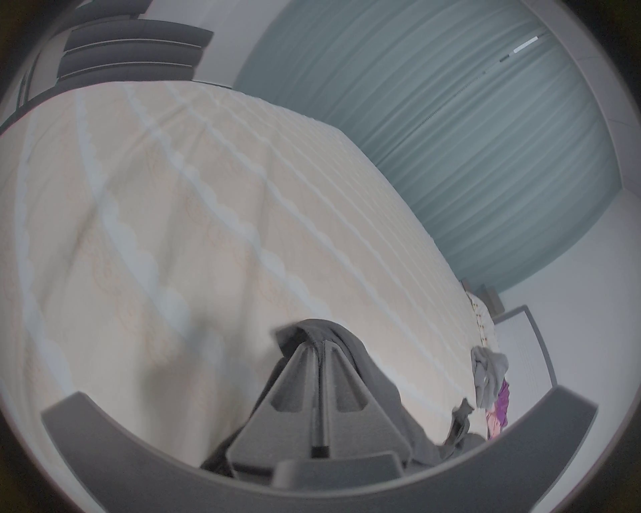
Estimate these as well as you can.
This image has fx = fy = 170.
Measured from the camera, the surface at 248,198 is 155 mm away.
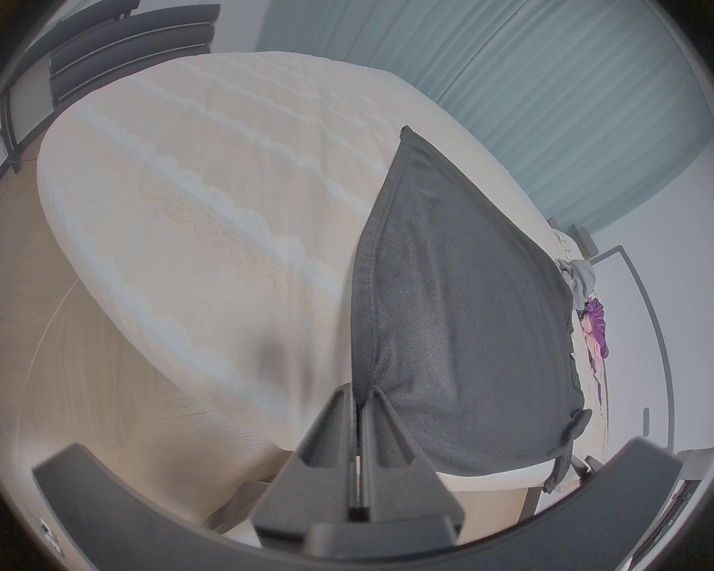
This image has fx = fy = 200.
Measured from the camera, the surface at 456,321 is 162 mm away.
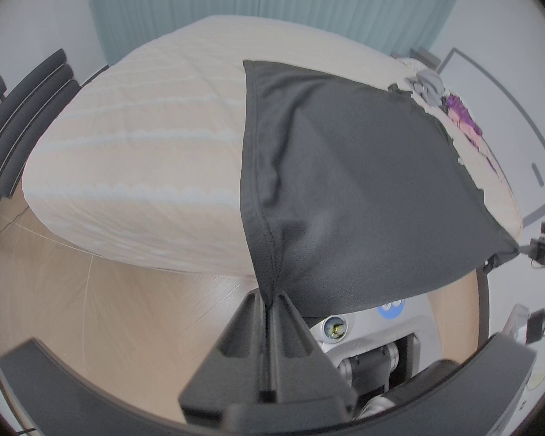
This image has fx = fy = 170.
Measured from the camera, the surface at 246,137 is 180 mm away.
